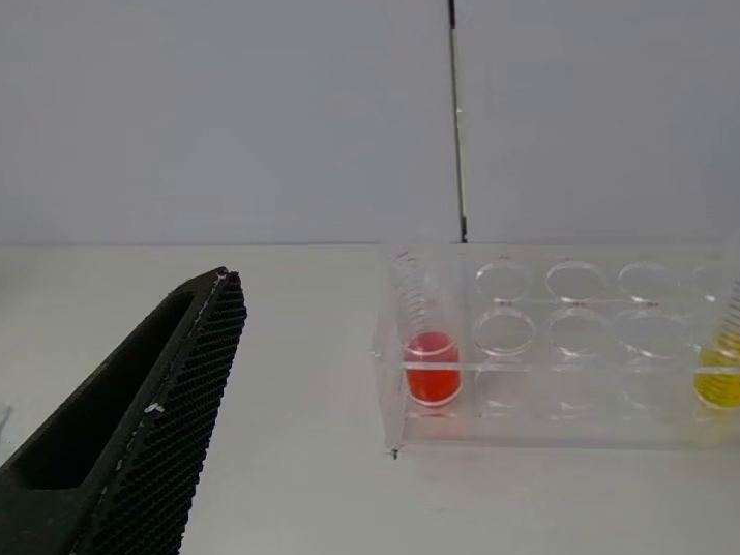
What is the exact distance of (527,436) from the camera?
1.147 feet

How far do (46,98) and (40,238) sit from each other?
0.13 metres

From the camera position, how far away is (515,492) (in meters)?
0.33

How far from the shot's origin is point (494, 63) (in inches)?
15.41

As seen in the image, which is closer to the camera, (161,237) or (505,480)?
(505,480)

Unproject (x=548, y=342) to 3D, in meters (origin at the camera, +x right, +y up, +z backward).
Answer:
(0.101, -0.037, -0.371)

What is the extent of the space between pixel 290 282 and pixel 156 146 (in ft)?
0.41

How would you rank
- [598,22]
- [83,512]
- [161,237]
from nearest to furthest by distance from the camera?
1. [83,512]
2. [598,22]
3. [161,237]

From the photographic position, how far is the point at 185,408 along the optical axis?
10.2cm

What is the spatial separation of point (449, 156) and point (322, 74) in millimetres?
93

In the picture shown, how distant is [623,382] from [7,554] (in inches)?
12.52

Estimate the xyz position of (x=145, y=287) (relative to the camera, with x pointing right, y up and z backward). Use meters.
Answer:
(-0.156, -0.008, -0.494)

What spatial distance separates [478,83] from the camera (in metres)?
0.40

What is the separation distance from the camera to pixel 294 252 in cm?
50.2

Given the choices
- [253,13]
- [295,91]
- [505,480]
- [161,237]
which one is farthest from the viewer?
[161,237]

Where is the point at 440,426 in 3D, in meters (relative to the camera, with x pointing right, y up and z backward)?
(0.039, -0.081, -0.363)

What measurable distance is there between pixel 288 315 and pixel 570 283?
18.4 cm

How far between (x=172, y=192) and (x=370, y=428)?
0.23m

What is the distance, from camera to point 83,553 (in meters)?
0.07

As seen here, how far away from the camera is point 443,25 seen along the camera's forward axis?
38.2 cm

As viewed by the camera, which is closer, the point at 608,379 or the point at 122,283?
the point at 608,379

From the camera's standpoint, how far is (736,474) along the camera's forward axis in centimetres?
31.5

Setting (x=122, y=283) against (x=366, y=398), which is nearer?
(x=366, y=398)
